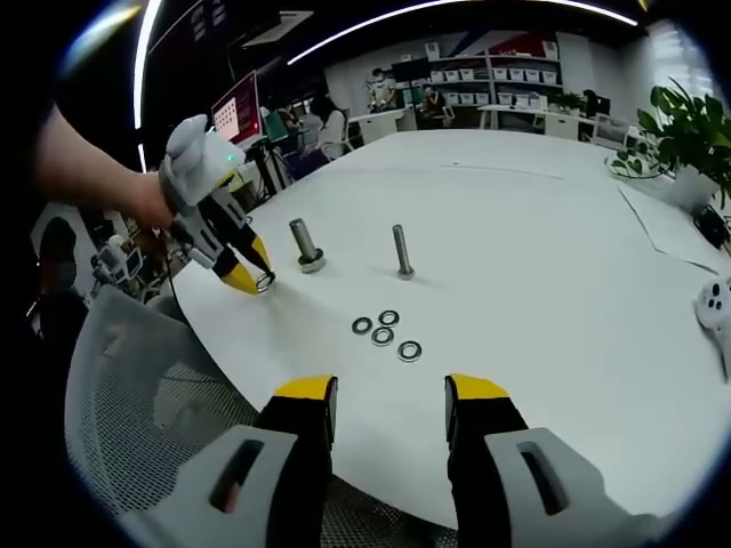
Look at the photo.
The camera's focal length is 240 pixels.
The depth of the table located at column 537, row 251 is 24.0 centimeters.
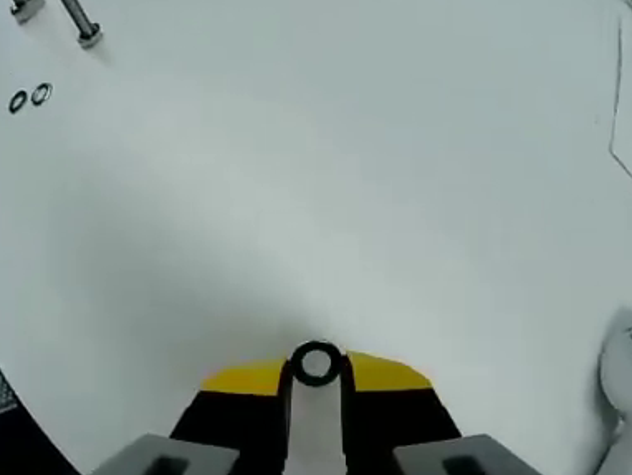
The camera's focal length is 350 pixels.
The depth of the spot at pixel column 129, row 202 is 16.0 centimeters.
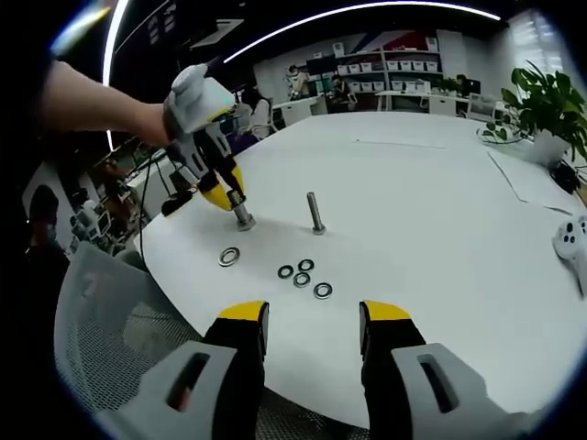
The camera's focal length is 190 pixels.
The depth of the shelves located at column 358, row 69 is 385.0 centimeters.
